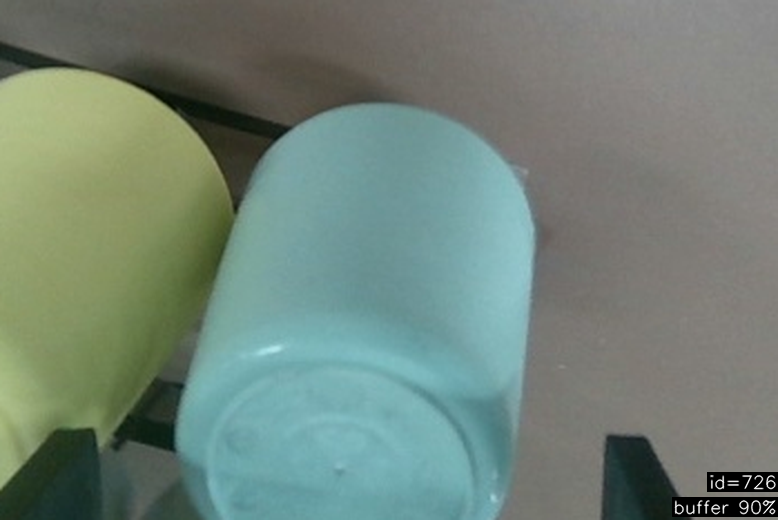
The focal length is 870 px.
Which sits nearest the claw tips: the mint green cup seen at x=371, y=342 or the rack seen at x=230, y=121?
The mint green cup
